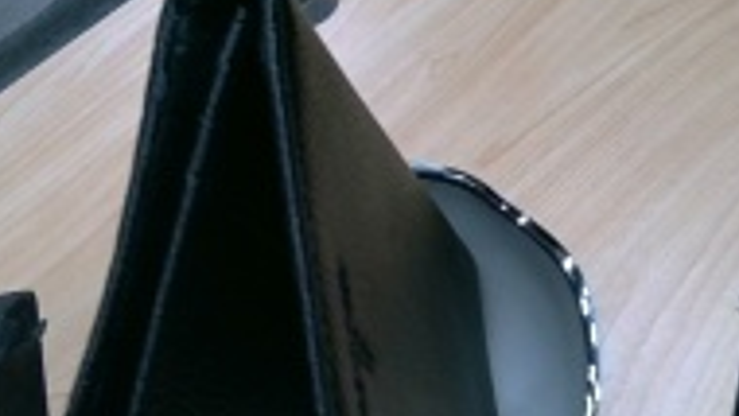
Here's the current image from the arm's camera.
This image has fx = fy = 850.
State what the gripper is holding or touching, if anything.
No clear grip or contact is visible.
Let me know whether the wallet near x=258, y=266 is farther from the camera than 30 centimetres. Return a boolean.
false
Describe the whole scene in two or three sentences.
A dark, folded item that looks like a leather wallet stands partly open on a light wood-grain surface. Behind it on the right is a smooth grey object with a curved, shiny, patterned rim. Dark shapes are partly visible at the left edge and in the top left corner.
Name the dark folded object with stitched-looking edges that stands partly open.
It looks like a leather wallet.
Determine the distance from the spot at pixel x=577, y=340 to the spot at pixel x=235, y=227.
Around 14.7 centimetres, point to point.
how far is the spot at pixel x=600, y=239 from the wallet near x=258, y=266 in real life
Approximately 25.0 centimetres.
